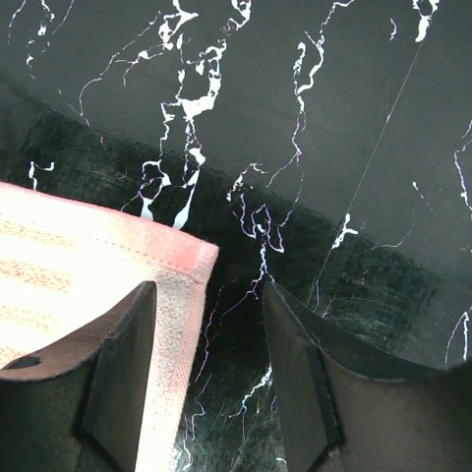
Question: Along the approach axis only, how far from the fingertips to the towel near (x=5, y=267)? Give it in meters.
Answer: Around 0.012 m to go.

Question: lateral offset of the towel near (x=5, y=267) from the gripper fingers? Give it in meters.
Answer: 0.084 m to the left or so.

